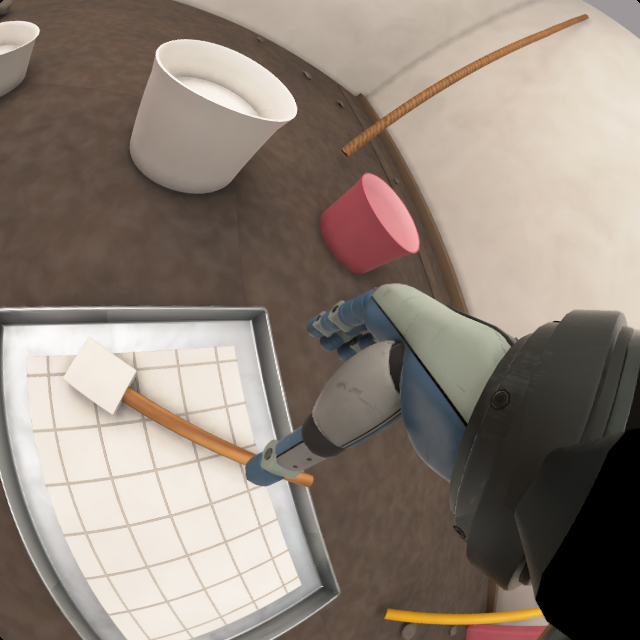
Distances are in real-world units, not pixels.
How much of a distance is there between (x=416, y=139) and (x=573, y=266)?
4.340ft

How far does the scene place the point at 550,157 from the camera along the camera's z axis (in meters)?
0.92

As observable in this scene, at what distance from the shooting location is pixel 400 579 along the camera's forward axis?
0.50 metres

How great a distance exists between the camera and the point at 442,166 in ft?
4.68

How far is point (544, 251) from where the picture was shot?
1.03 m

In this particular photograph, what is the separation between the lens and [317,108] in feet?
3.57

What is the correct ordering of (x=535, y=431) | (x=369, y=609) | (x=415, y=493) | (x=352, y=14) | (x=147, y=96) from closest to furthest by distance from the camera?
(x=535, y=431), (x=147, y=96), (x=369, y=609), (x=415, y=493), (x=352, y=14)

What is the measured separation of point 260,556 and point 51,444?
0.35 m

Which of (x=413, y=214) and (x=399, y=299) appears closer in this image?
(x=399, y=299)

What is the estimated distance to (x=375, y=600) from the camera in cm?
42.4

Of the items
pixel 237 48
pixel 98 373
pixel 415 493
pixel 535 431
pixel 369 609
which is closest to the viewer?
pixel 535 431

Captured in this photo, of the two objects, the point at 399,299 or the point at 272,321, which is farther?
the point at 272,321

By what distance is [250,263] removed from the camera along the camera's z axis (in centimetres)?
52.8

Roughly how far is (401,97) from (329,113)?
0.99 m

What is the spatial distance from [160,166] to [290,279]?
36.1 centimetres

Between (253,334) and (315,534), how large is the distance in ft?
1.24

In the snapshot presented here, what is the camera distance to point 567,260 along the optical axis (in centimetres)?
93.8

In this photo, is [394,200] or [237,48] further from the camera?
[237,48]

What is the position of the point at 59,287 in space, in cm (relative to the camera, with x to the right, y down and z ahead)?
(-37.3, -4.6, 25.9)

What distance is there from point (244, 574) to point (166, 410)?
298mm

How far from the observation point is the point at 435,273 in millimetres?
1310

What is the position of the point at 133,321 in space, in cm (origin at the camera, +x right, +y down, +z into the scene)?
(-26.9, 0.2, 32.8)

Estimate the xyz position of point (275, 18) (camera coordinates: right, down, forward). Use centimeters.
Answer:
(-30.1, -203.6, 99.0)
